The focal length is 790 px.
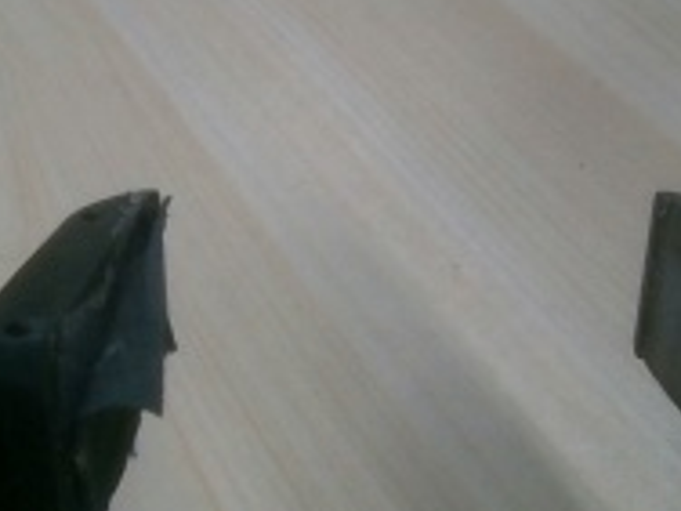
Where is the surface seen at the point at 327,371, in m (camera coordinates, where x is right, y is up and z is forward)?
(-0.002, -0.021, 0.151)

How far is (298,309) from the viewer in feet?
0.514

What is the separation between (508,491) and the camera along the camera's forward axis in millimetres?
138

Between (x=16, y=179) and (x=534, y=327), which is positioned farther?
(x=16, y=179)

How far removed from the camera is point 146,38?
0.194m

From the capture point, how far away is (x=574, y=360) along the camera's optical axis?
147 mm

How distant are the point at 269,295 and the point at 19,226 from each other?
0.194ft

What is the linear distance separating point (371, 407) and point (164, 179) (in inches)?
2.71

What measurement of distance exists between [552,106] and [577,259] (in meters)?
0.038

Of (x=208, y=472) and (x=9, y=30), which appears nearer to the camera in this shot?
(x=208, y=472)

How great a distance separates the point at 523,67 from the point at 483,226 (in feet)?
0.143

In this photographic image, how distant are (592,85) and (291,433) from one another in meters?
0.101

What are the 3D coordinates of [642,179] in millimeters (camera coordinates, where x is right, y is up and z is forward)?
(63, 16, 163)

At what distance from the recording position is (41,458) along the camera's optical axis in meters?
0.069

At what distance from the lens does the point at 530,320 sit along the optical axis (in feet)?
0.497

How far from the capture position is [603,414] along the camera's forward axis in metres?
0.142

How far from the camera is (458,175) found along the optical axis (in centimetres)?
16.8

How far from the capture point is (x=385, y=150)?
0.565 ft

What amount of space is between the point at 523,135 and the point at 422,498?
3.11 inches

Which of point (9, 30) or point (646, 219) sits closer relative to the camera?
point (646, 219)

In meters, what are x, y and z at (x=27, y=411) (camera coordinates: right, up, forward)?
(-0.026, -0.013, 0.067)
